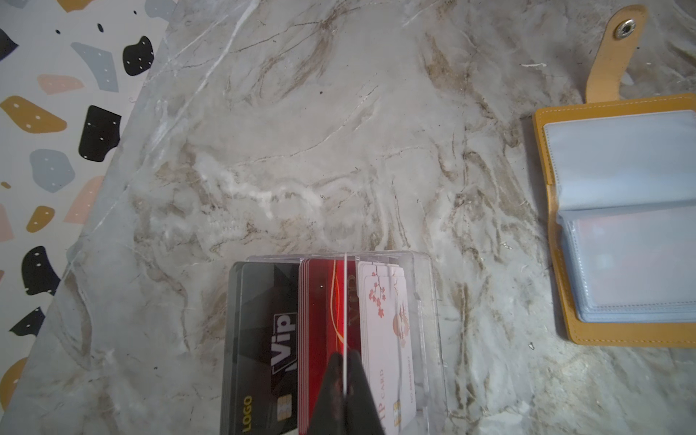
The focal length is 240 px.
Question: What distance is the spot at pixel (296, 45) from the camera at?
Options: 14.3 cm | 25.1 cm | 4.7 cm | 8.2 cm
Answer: 25.1 cm

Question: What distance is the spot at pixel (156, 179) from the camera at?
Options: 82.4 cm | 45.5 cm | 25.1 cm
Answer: 25.1 cm

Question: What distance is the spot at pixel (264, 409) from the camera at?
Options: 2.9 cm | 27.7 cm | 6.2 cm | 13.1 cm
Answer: 13.1 cm

